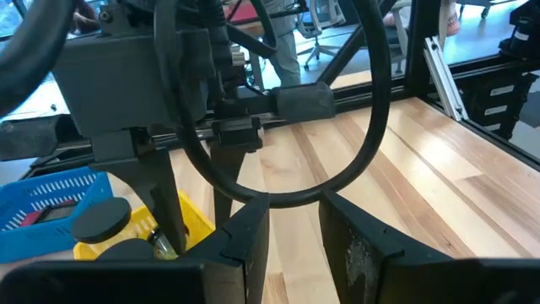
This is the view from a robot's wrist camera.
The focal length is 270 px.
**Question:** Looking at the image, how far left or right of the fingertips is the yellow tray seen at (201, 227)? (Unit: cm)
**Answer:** left 8.2cm

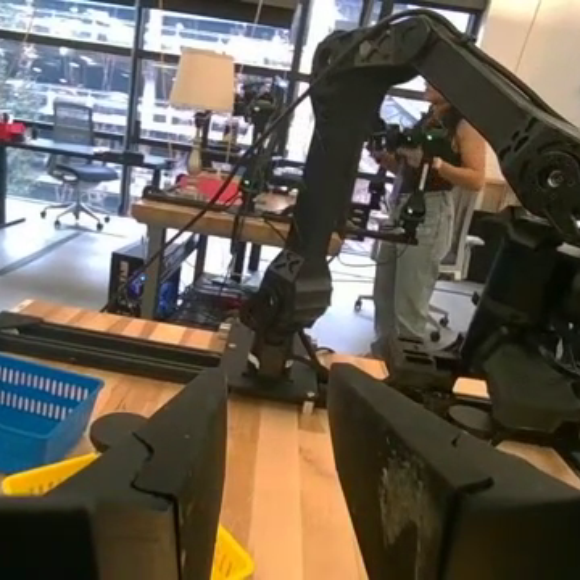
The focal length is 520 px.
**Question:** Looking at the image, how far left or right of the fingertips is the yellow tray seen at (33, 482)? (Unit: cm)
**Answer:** left 15.7cm

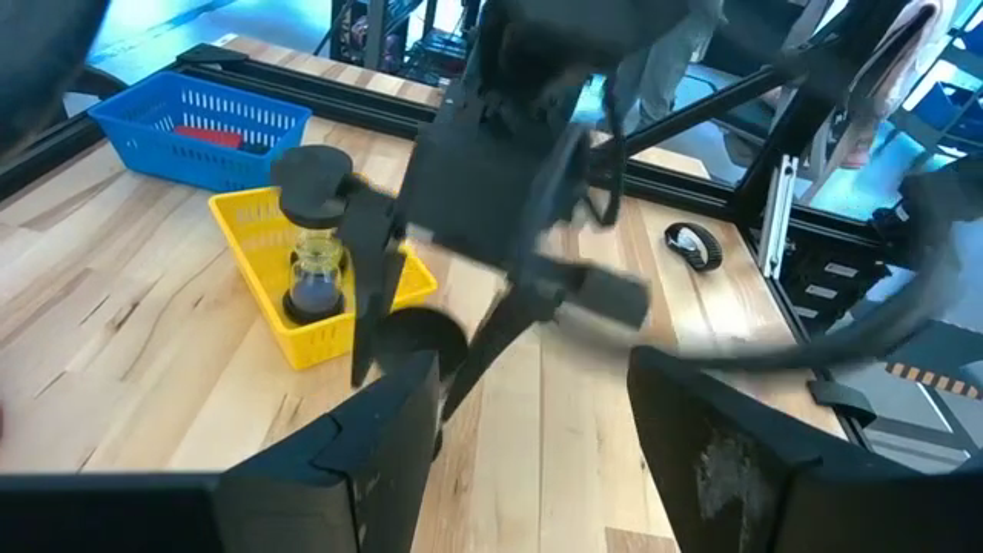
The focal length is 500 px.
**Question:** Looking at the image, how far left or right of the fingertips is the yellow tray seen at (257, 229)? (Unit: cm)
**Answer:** left 20.0cm

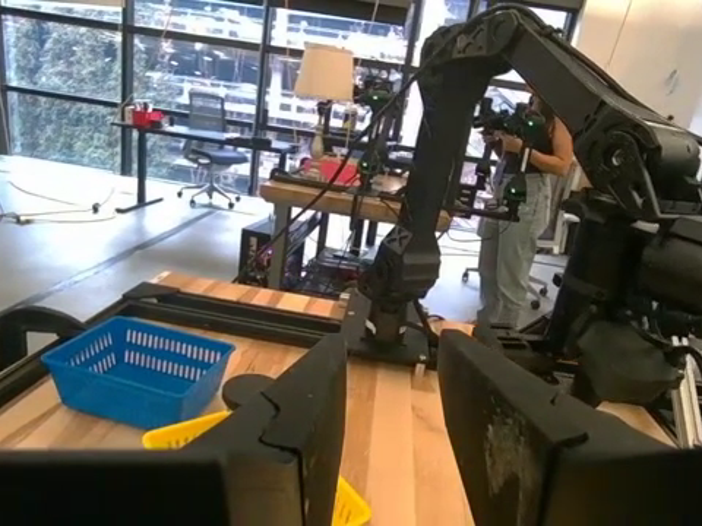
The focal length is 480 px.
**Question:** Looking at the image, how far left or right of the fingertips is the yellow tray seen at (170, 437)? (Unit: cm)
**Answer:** left 15.7cm

